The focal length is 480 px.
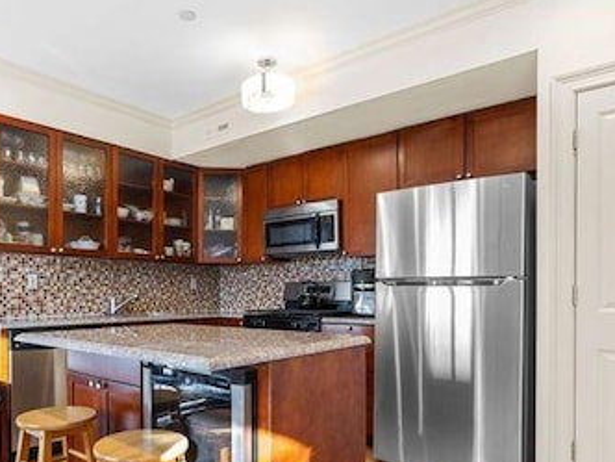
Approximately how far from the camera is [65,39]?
116 inches

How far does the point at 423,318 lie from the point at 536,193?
88cm

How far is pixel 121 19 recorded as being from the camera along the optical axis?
2.79 meters

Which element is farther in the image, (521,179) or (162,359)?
(521,179)

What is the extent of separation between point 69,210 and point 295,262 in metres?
1.99

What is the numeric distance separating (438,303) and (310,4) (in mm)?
1789

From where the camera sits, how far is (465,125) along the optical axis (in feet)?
11.2

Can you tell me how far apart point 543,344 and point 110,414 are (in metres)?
2.10

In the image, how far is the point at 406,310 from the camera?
295 centimetres

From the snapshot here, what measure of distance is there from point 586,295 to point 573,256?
195 millimetres

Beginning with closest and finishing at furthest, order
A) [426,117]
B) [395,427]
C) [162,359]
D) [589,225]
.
1. [162,359]
2. [589,225]
3. [395,427]
4. [426,117]

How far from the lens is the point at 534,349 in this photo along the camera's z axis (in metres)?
2.66

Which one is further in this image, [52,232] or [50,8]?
[52,232]

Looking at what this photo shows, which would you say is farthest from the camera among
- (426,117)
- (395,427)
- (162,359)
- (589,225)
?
(426,117)

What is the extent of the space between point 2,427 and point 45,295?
1.11 meters

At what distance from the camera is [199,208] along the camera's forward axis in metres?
4.50

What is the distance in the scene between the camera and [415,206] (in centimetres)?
301

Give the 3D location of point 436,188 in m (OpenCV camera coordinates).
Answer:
(0.72, -0.22, 2.94)

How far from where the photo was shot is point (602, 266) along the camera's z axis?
7.97 feet

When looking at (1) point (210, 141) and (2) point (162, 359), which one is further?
(1) point (210, 141)

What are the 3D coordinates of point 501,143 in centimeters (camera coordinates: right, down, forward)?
(117, -51, 325)

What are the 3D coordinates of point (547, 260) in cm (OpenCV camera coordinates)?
(116, 17, 252)

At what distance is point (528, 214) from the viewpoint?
8.87 feet
